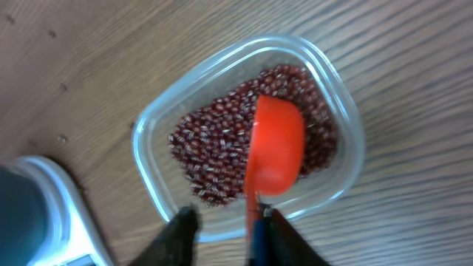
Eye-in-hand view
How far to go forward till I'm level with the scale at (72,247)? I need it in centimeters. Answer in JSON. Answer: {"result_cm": 15.5}
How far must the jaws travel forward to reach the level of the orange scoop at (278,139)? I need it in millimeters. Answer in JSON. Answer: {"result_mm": 46}
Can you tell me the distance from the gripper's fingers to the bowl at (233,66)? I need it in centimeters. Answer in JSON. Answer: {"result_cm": 10.4}
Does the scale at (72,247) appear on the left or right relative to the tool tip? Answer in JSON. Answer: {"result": "left"}
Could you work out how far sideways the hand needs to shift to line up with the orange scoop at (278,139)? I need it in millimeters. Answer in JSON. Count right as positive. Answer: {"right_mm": 24}
